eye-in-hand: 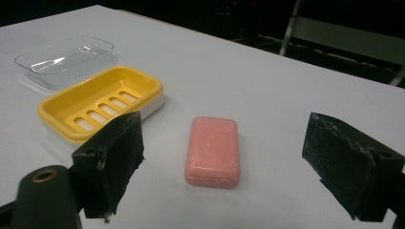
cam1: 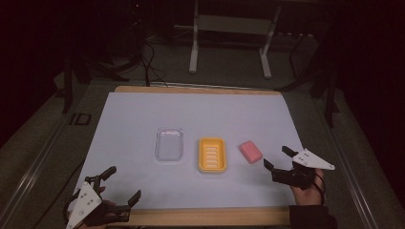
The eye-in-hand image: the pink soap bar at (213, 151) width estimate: 5.2 cm
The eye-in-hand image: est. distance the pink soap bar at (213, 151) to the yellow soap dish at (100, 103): 17.0 cm
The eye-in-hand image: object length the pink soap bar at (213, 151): 7.4 cm
